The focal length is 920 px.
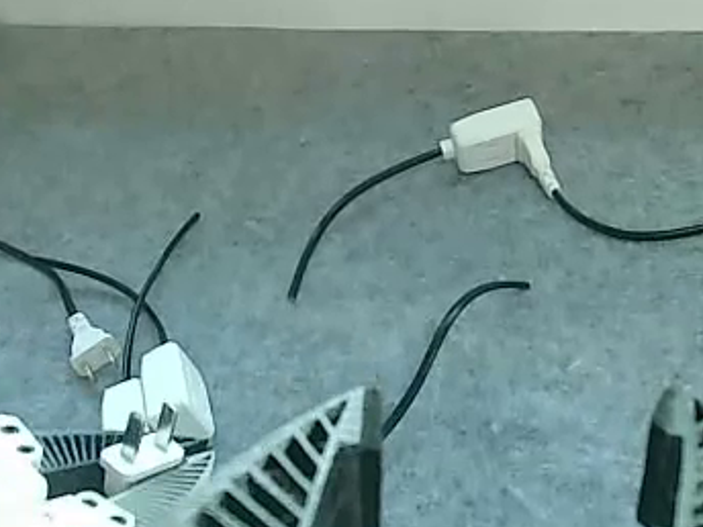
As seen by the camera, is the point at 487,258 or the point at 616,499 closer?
the point at 616,499

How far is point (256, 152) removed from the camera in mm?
557

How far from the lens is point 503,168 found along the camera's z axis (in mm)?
495

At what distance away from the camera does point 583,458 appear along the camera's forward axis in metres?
0.373

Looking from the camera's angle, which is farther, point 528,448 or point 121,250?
point 121,250

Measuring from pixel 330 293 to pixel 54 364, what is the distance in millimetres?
144

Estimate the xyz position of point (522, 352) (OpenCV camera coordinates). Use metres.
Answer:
(0.077, 0.041, 0.414)

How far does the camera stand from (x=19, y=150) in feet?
2.039

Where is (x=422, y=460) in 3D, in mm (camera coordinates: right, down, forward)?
(30, 84, 394)

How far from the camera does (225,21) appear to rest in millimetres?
691

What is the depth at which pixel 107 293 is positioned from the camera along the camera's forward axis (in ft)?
1.683

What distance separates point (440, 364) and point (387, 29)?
0.274 metres

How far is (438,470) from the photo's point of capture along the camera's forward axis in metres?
0.389

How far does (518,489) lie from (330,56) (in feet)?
1.095

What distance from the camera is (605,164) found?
475 millimetres

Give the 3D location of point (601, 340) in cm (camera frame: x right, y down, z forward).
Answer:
(11.2, 3.5, 40.7)

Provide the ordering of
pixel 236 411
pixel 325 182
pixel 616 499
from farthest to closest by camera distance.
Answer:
pixel 325 182 > pixel 236 411 > pixel 616 499

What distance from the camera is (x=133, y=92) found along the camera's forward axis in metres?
0.633

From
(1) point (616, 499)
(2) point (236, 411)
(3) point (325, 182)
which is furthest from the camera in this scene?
(3) point (325, 182)

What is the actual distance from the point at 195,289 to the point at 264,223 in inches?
2.07

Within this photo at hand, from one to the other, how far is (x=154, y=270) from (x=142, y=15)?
0.957ft

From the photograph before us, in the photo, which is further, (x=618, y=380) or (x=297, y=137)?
(x=297, y=137)

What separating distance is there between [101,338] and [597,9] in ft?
1.150
